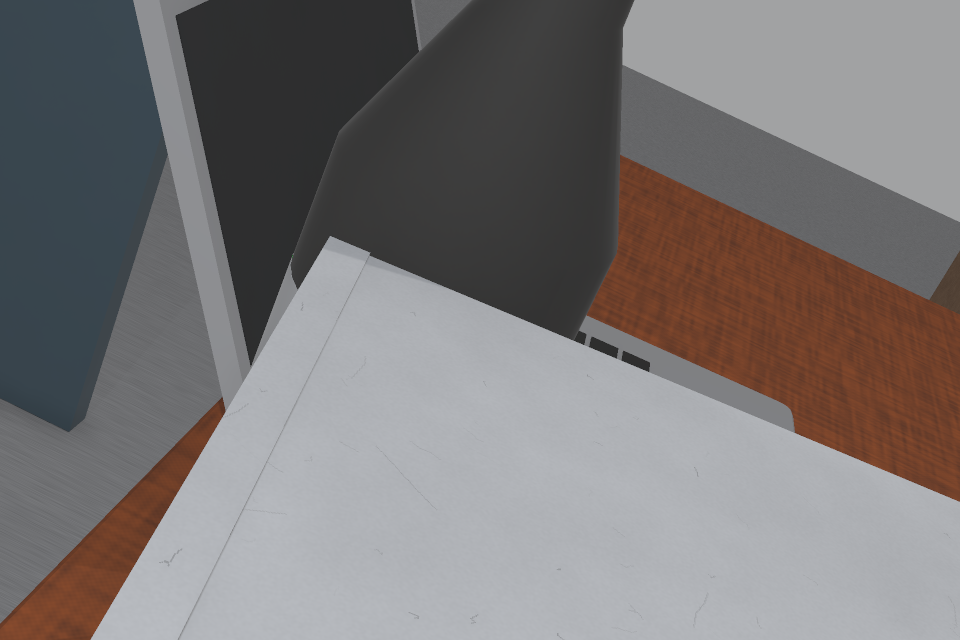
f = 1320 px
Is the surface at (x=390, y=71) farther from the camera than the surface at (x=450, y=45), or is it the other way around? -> surface at (x=390, y=71)
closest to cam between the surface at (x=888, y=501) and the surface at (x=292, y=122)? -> surface at (x=888, y=501)
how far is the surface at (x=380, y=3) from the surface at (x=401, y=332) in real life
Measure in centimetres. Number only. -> 38.7
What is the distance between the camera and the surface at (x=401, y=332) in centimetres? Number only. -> 27.0
